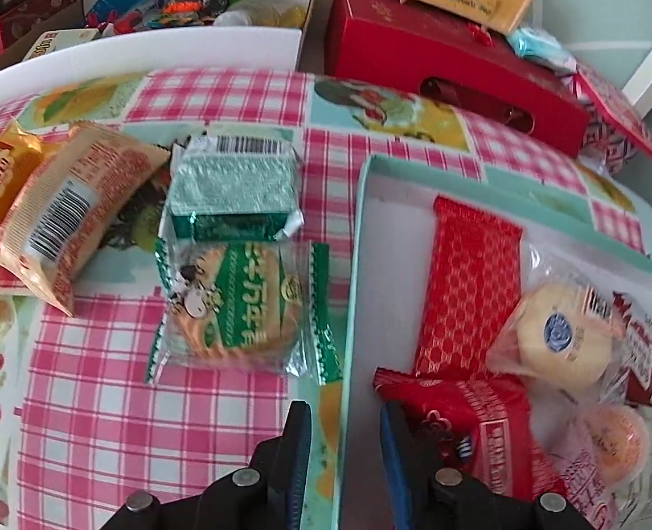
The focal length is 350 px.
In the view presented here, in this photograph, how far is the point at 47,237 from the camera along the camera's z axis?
0.12 m

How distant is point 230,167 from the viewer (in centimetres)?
15.9

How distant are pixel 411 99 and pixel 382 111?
3.8 cm

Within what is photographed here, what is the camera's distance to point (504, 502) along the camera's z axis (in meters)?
0.06

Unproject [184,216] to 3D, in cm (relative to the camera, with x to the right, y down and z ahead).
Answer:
(-6.2, -2.3, 14.6)

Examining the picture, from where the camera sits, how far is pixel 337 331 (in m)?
0.14

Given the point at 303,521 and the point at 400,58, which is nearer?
the point at 303,521

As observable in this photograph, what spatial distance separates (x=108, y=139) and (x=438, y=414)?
7.53 inches

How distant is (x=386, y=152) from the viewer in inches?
8.61

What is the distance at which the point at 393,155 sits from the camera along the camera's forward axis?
21.9cm

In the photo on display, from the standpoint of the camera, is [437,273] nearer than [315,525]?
No

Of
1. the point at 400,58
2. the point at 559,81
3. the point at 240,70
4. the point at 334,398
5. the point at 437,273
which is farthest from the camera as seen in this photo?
the point at 559,81

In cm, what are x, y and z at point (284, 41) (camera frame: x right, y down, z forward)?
(-3.6, -19.2, 25.3)

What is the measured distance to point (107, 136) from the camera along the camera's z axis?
146mm

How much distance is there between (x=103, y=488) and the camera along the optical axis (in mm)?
97

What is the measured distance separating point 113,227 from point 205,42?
19.0cm

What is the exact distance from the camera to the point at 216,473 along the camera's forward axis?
0.365 feet

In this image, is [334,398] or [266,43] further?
[266,43]

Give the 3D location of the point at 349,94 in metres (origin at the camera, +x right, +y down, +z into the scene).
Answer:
(0.016, -0.130, 0.242)

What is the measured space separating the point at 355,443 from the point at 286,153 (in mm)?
138

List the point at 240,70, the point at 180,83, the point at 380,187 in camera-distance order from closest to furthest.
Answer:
the point at 380,187 < the point at 180,83 < the point at 240,70

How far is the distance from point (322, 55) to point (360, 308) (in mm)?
423

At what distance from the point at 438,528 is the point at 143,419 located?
11.5 cm
